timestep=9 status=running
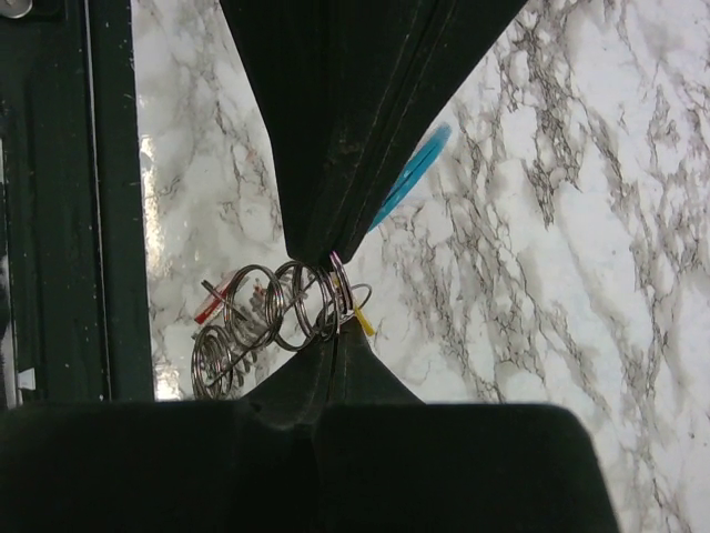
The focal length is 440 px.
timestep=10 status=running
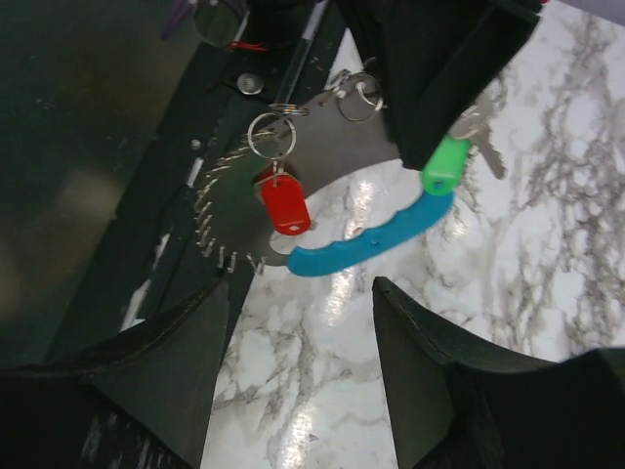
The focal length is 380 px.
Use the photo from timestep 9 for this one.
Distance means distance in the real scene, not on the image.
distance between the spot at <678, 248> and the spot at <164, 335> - 53 cm
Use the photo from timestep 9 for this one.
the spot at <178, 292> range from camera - 36 cm
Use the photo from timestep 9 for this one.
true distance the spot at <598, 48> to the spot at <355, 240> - 51 cm
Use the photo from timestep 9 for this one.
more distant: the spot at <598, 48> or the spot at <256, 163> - the spot at <598, 48>
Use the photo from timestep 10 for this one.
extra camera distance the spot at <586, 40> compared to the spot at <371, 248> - 34 cm
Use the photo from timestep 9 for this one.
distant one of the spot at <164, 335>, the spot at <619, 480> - the spot at <619, 480>
